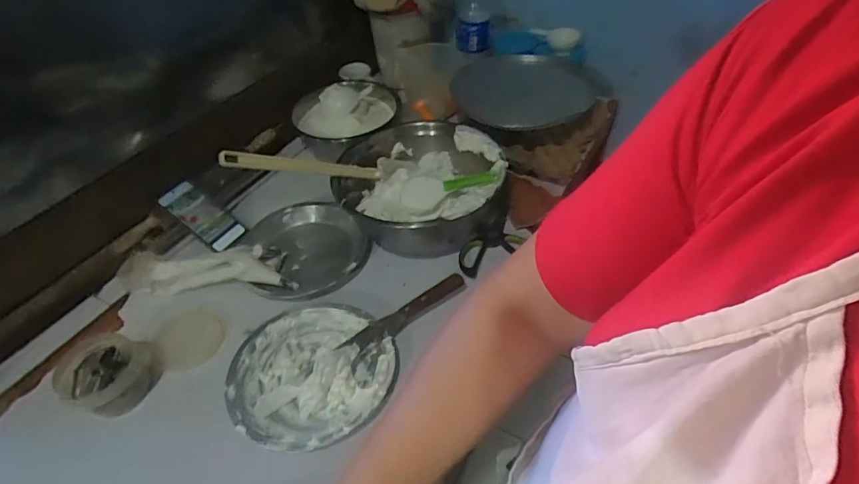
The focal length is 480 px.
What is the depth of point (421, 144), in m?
0.829
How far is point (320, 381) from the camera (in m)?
0.676
